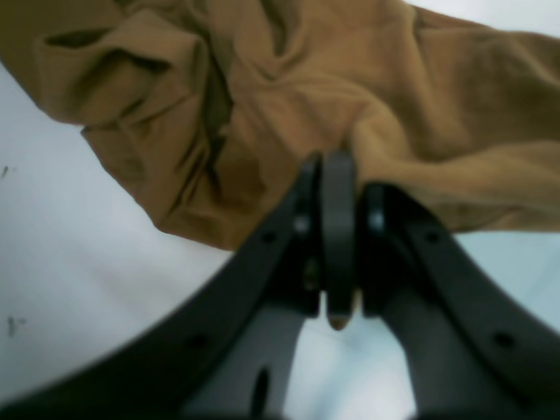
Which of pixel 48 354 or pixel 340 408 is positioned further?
pixel 48 354

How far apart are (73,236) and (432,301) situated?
31.3 cm

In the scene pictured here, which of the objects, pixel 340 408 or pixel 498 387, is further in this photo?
pixel 340 408

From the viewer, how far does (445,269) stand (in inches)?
2.73

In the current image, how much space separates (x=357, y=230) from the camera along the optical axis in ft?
0.30

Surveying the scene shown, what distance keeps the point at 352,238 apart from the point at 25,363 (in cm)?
31.3

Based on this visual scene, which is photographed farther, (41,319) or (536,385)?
(41,319)

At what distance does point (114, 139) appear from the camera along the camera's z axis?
0.697 feet

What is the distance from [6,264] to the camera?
0.35 metres

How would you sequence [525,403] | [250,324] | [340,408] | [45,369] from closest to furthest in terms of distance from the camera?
[525,403] < [250,324] < [340,408] < [45,369]

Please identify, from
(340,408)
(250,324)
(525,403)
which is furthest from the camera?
(340,408)

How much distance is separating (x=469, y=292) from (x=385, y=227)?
0.094 ft

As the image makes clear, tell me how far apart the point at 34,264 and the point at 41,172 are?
7.6 centimetres

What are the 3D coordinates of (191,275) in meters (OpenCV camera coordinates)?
(-0.055, 0.042, 0.269)

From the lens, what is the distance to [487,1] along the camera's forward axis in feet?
0.69

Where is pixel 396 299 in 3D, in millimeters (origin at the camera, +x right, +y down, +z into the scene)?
(27, 20, 86)

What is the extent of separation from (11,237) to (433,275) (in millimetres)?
372

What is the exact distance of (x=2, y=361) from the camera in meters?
0.33

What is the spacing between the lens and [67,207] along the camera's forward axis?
0.33 m

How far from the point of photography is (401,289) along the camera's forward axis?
0.270 ft

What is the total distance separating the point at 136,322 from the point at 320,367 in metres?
0.13

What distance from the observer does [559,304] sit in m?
0.18

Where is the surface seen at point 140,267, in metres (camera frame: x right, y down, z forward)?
(-0.093, 0.039, 0.289)
